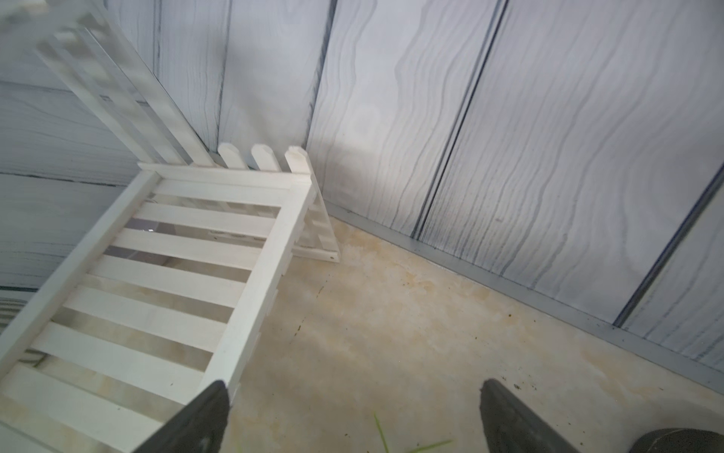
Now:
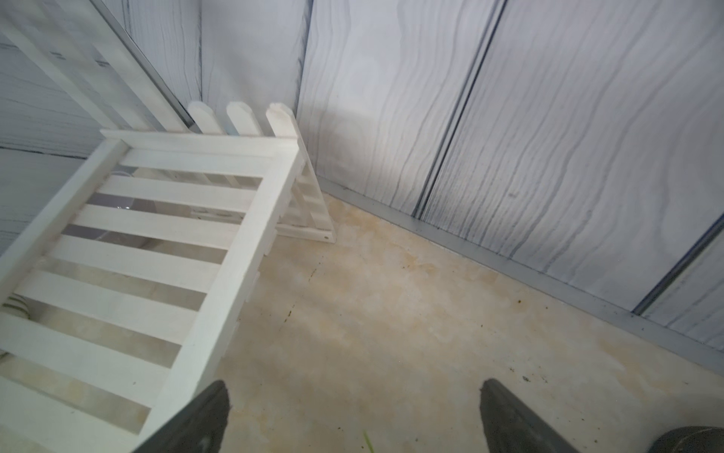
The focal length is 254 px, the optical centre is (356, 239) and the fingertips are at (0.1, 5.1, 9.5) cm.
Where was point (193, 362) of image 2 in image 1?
[223, 367]
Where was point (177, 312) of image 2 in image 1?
[208, 324]
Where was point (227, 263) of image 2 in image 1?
[251, 281]
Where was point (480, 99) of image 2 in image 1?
[466, 139]
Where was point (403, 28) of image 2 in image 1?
[400, 82]
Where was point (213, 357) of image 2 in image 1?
[241, 363]
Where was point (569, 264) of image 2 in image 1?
[553, 280]
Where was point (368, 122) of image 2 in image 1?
[371, 156]
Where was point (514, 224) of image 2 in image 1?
[502, 245]
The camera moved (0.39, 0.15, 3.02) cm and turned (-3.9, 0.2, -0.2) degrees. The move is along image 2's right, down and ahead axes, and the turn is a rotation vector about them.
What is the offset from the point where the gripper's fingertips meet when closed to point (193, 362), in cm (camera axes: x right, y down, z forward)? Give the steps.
In image 1: (223, 367)
Lens distortion: small
With the camera's turn undone = (223, 367) rotated by (3.9, -0.2, 0.2) degrees = (226, 346)
Disparity in x = 226 - 193 = 33 px
Pixels from centre = 226 - 356 = -130 px
Depth = (focal length × move right - pixels from centre × move ahead) / disparity = (254 × 0.39 - (-130) × 3.02) / 33 = (99.06 - (-392.6)) / 33 = 491.66 / 33 = 14.9 cm
Right of the camera ≈ -9.6 cm
Down from the camera ≈ 6.7 cm
Offset = (right, down, depth) - fingertips = (-9.6, 6.7, 14.9) - (0.1, 5.1, 9.5) = (-9.7, 1.6, 5.4) cm
Would the fingertips close on that exact spot? no
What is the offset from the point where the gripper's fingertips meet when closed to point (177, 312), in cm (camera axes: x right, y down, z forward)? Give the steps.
In image 1: (208, 324)
Lens distortion: small
With the camera's turn undone = (208, 324) rotated by (3.9, -0.2, 0.2) degrees = (210, 305)
Disparity in x = 210 - 177 = 33 px
Pixels from centre = 210 - 356 = -146 px
Depth = (focal length × move right - pixels from centre × move ahead) / disparity = (254 × 0.39 - (-146) × 3.02) / 33 = (99.06 - (-440.92)) / 33 = 539.98 / 33 = 16.4 cm
Right of the camera ≈ -11.7 cm
Down from the camera ≈ 4.4 cm
Offset = (right, down, depth) - fingertips = (-11.7, 4.4, 16.4) - (0.1, 5.1, 9.5) = (-11.8, -0.7, 6.9) cm
Would the fingertips close on that exact spot? no
